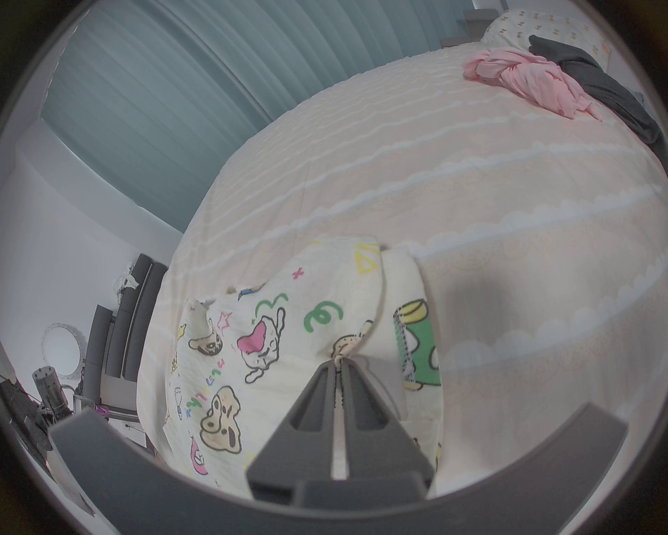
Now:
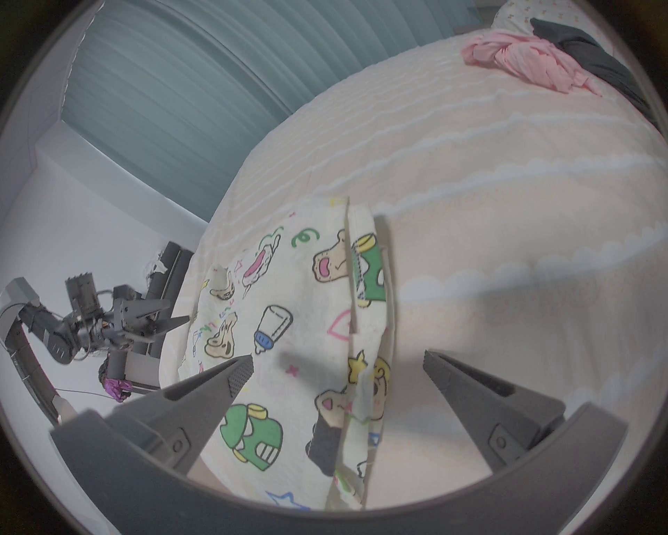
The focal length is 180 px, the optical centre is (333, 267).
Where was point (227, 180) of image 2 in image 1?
[202, 188]
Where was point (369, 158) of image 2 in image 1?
[380, 179]
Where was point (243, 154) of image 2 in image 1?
[220, 161]
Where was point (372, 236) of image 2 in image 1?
[422, 304]
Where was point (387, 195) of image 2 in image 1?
[412, 231]
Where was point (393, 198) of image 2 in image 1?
[421, 236]
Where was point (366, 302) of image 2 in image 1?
[417, 385]
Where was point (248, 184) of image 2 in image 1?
[226, 196]
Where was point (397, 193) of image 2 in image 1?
[426, 230]
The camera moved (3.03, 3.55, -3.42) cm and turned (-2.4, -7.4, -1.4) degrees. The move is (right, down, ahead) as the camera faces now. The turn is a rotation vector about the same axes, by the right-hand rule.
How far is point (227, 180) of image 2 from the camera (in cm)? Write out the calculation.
Same point in image 1: (202, 188)
Lens distortion: too large to triangulate
Depth ~ 148.8 cm
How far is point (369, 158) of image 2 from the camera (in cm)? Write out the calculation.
Same point in image 1: (380, 179)
Lens distortion: too large to triangulate
Depth ~ 20.2 cm
